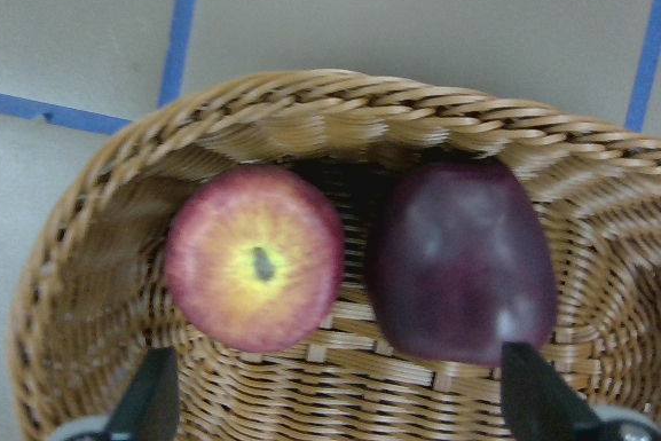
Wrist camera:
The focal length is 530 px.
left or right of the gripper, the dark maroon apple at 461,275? Right, that's it.
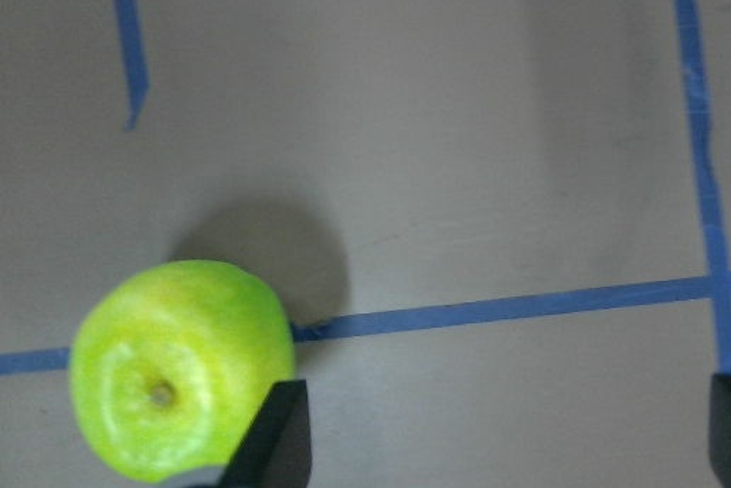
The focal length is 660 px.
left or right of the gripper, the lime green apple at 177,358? Left, that's it.
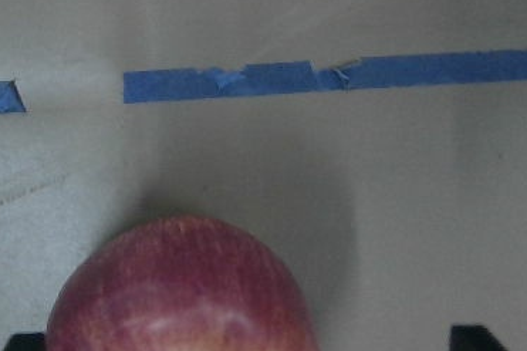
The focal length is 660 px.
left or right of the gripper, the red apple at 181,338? Left, that's it.
